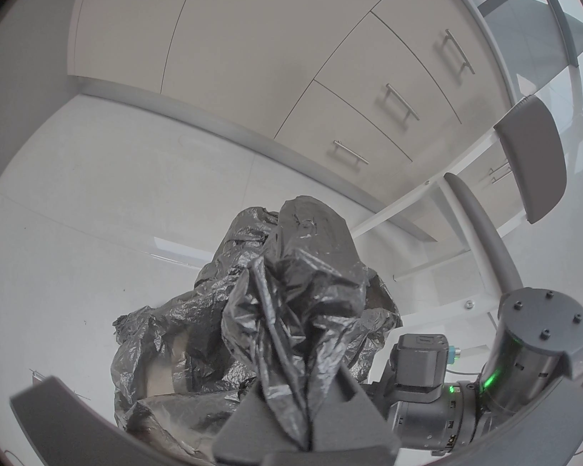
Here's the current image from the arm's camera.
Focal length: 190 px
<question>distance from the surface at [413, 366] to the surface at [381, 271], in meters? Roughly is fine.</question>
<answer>Best guess: 0.71 m.</answer>
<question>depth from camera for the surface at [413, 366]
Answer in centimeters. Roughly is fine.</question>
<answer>Its depth is about 9 cm.</answer>
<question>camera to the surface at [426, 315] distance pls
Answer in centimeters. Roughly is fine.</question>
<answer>25 cm.</answer>
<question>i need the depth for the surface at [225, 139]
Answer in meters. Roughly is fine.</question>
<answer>Close to 0.60 m.</answer>
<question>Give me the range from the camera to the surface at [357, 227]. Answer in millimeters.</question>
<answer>Around 648 mm.</answer>
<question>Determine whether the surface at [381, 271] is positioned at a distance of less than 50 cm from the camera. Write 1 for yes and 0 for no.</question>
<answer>0</answer>
